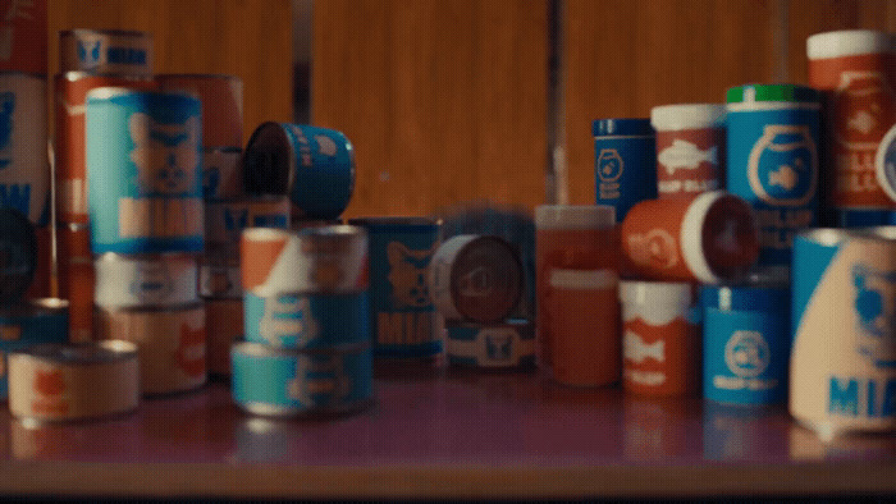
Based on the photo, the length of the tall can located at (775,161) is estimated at 12.7 cm.
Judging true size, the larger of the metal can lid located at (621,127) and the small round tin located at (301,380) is the small round tin.
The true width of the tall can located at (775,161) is 6.3 cm.
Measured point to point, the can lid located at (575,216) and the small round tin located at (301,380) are 26.1 cm apart.
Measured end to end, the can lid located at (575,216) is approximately 5.9 cm.
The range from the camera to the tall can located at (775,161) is 97.9 cm.
